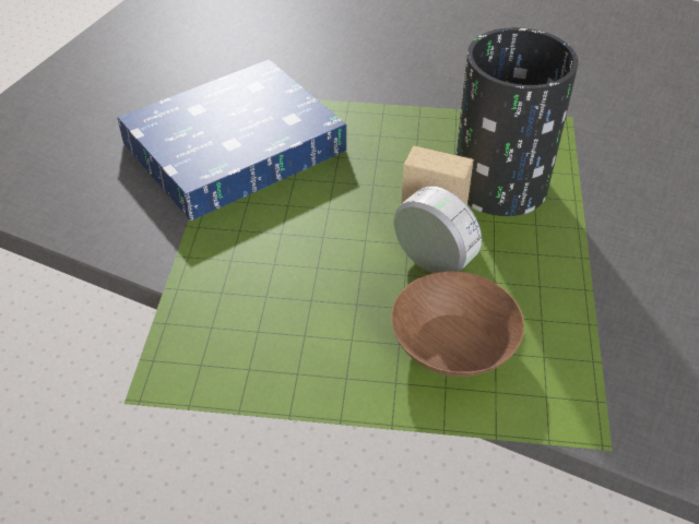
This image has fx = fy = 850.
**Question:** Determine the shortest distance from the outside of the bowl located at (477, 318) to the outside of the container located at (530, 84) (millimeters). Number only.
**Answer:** 124

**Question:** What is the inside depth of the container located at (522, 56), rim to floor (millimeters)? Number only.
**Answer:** 158

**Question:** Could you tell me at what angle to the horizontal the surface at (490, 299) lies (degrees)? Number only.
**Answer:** 55

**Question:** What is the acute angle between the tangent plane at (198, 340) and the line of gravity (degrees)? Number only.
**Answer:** 90

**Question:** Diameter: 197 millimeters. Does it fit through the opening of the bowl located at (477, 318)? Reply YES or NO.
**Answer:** NO

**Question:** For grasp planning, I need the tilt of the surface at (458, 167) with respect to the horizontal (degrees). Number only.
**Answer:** 0

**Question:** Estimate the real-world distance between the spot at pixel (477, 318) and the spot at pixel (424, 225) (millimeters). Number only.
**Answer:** 100

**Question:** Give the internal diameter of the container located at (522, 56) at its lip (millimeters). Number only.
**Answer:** 96

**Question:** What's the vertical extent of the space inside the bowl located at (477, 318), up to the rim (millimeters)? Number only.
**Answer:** 33

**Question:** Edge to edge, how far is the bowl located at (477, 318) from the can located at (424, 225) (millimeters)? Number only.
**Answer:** 8

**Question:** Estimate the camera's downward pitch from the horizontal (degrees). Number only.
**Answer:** 46

